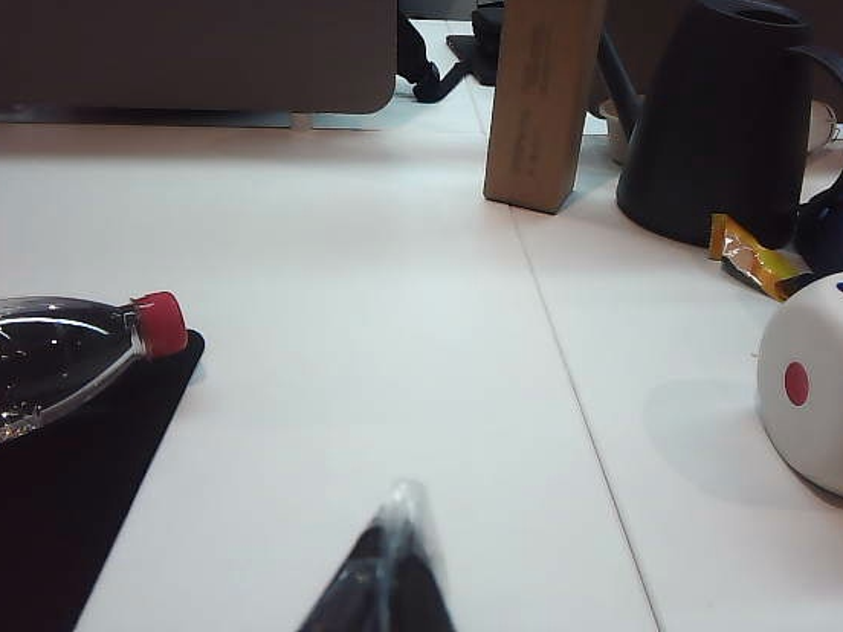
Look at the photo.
- How far does the red cap at column 161, row 318 sit from the plastic bottle at column 38, row 356 in inches? Round it. Number only.
= 2
- What's the depth of the red cap at column 161, row 318 in this frame in inches? Round it. Number only.
= 14
- Give me the range from the camera to the plastic bottle at column 38, row 356. Give it in inches. Round it. Number only.
= 12
